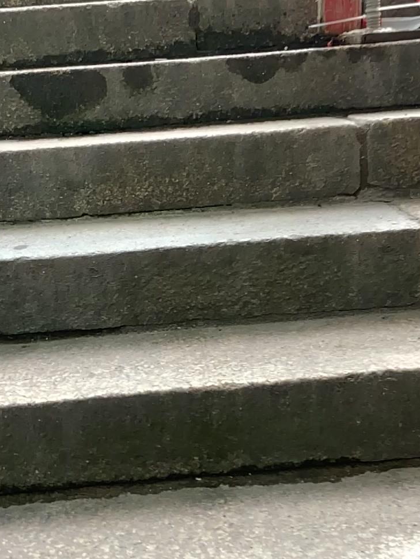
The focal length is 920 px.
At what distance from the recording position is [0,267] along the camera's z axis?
1829 millimetres

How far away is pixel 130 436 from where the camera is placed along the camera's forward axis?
157 cm

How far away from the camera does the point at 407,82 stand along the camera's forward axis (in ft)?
8.08

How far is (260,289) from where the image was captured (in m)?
1.85

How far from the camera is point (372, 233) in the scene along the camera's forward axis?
185 centimetres

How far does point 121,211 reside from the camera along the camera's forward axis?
6.99 ft

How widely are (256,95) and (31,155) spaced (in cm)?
65

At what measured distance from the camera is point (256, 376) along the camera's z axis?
157 cm

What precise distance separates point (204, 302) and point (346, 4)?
1.16 m

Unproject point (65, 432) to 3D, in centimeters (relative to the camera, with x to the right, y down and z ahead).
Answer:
(-25, 26, 156)

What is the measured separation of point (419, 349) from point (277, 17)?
1.43m

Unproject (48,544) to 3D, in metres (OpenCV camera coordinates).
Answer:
(-0.25, 0.40, 1.39)

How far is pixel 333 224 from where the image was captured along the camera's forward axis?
192cm

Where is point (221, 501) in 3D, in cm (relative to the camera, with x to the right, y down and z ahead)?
(2, 36, 150)

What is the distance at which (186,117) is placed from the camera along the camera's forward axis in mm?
2412
